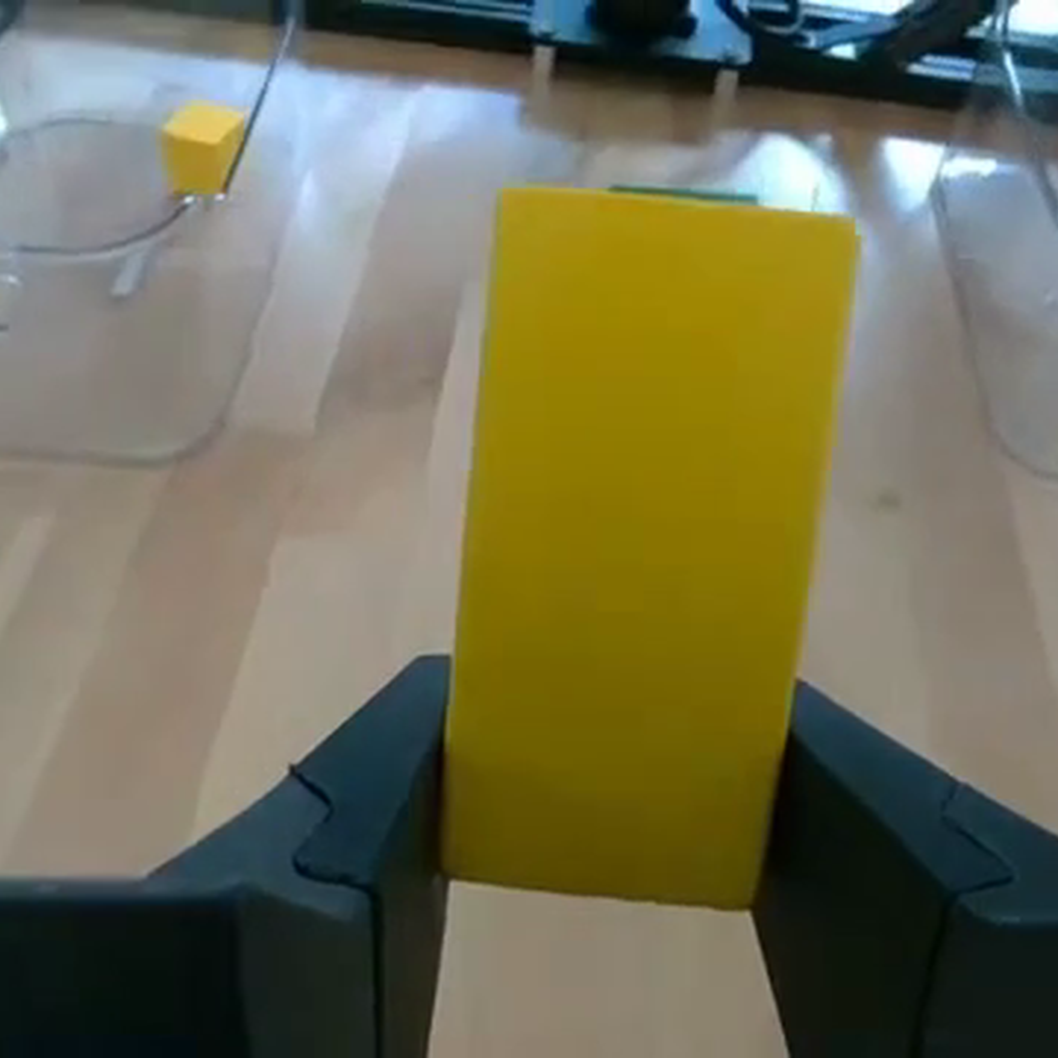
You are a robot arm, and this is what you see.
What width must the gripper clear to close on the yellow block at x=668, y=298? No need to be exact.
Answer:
3 cm.
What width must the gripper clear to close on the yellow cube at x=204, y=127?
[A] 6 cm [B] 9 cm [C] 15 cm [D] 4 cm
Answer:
D
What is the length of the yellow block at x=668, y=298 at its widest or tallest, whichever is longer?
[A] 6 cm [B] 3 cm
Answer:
A
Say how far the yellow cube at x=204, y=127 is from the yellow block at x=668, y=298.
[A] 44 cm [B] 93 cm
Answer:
A
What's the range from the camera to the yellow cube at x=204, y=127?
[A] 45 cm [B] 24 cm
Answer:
A
